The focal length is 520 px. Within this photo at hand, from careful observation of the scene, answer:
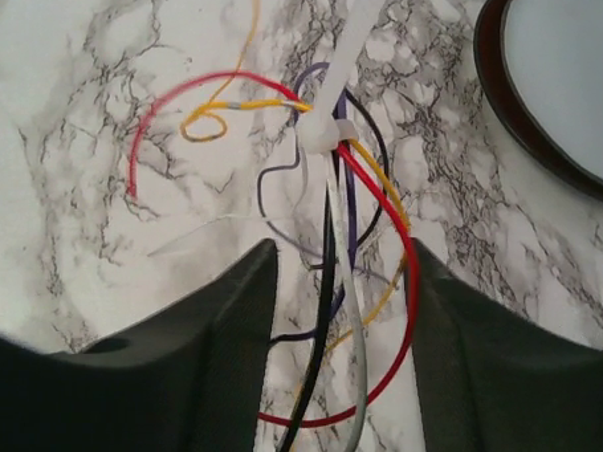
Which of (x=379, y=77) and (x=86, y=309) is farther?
(x=379, y=77)

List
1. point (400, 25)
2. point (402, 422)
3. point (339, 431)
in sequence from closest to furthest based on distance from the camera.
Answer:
point (402, 422), point (339, 431), point (400, 25)

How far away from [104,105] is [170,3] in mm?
90

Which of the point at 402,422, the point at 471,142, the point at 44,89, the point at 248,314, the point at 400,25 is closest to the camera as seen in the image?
the point at 402,422

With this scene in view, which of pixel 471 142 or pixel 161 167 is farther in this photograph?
pixel 471 142

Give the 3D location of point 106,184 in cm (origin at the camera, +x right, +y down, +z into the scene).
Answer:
(-10.4, -2.3, 29.0)

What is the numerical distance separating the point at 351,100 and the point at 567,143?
0.140 meters

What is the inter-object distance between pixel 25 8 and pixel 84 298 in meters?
0.192

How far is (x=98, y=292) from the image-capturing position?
26.8cm

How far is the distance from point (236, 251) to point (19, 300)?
4.12 inches

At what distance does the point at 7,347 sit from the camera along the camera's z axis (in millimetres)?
37

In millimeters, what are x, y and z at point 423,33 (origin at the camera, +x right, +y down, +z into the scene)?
(88, -139, 362)

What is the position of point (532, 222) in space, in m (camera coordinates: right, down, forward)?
(0.144, -0.002, 0.313)

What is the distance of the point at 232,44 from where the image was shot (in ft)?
1.105

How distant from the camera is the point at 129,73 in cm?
31.9

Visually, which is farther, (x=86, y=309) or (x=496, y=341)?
(x=86, y=309)

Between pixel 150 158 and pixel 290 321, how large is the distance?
0.228m

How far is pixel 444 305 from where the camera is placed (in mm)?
93

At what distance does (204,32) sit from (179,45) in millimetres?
19

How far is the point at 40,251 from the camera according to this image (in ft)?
0.894

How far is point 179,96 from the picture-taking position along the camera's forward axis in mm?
317

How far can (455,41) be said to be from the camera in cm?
36.3

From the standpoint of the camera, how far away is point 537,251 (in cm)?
30.6
